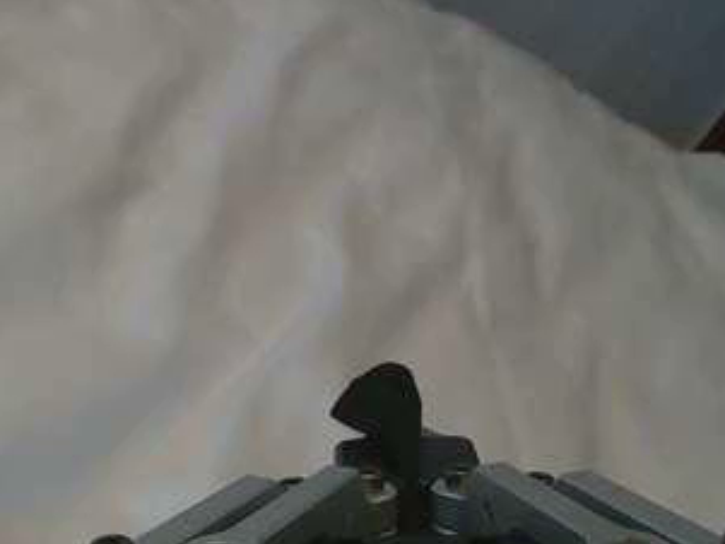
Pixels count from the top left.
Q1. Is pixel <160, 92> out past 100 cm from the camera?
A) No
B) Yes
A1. A)

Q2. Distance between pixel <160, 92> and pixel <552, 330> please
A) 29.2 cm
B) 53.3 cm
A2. A)

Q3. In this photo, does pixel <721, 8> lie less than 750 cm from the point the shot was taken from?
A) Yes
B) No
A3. A)

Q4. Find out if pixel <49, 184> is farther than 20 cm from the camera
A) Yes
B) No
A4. A)

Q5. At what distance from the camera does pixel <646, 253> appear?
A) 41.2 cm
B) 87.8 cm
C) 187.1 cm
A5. B)

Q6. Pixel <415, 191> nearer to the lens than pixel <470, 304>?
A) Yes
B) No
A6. B)

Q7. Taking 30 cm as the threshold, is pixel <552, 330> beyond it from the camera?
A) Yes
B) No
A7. A)

